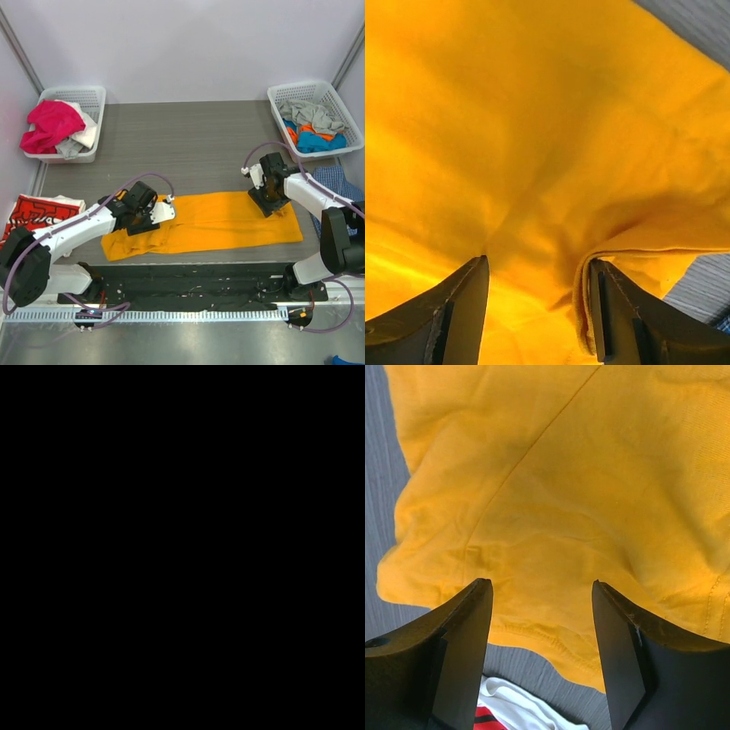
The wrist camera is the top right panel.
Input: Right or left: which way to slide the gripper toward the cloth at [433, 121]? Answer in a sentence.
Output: I'm going with left.
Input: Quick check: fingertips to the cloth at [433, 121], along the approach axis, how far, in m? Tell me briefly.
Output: Something like 0.025 m.
